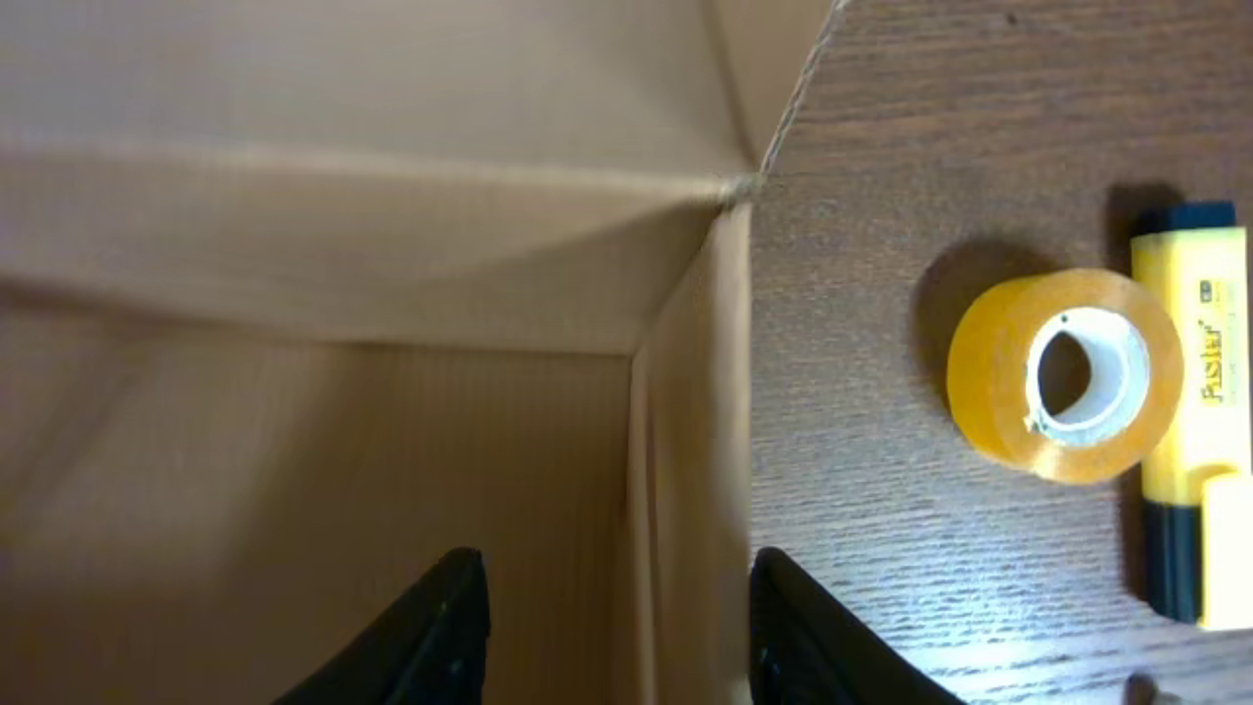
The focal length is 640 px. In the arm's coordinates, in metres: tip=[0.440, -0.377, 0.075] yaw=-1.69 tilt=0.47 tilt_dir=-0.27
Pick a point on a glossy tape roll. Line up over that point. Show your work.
Glossy tape roll: pixel (1071, 443)
Where the gripper would land: (604, 480)
Offset right in the image ≈ 0.121 m
Offset up in the image ≈ 0.012 m
Image right, in the arm's axes = (cos(yaw), sin(yaw)) = (cos(-1.69), sin(-1.69)) = (-0.119, -0.993)
Image up, in the arm's axes = (-sin(yaw), cos(yaw)) = (0.993, -0.119)
Move = offset right * image right + offset up * image up = 0.121 * (-0.119, -0.993) + 0.012 * (0.993, -0.119) = (-0.002, -0.122) m
Goal = tip + move = (0.440, -0.377) + (-0.002, -0.122) = (0.438, -0.499) m
Length of the move = sqrt((-0.002)^2 + (-0.122)^2) = 0.122 m
Lined up already (within 0.02 m)? 0.122 >= 0.02, so no
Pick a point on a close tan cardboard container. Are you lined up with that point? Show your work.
Close tan cardboard container: pixel (310, 433)
Where the gripper would land: (604, 480)
Offset right in the image ≈ -0.079 m
Offset up in the image ≈ 0.013 m
Image right, in the arm's axes = (cos(yaw), sin(yaw)) = (cos(-1.69), sin(-1.69)) = (-0.119, -0.993)
Image up, in the arm's axes = (-sin(yaw), cos(yaw)) = (0.993, -0.119)
Move = offset right * image right + offset up * image up = -0.079 * (-0.119, -0.993) + 0.013 * (0.993, -0.119) = (0.022, 0.077) m
Goal = tip + move = (0.440, -0.377) + (0.022, 0.077) = (0.462, -0.300) m
Length of the move = sqrt(0.022^2 + 0.077^2) = 0.080 m
Lined up (within 0.02 m)? 0.080 >= 0.02, so no
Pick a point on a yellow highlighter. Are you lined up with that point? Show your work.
Yellow highlighter: pixel (1189, 267)
Where the gripper would land: (604, 480)
Offset right in the image ≈ 0.158 m
Offset up in the image ≈ 0.059 m
Image right, in the arm's axes = (cos(yaw), sin(yaw)) = (cos(-1.69), sin(-1.69)) = (-0.119, -0.993)
Image up, in the arm's axes = (-sin(yaw), cos(yaw)) = (0.993, -0.119)
Move = offset right * image right + offset up * image up = 0.158 * (-0.119, -0.993) + 0.059 * (0.993, -0.119) = (0.040, -0.164) m
Goal = tip + move = (0.440, -0.377) + (0.040, -0.164) = (0.480, -0.541) m
Length of the move = sqrt(0.040^2 + (-0.164)^2) = 0.169 m
Lined up (within 0.02 m)? 0.169 >= 0.02, so no
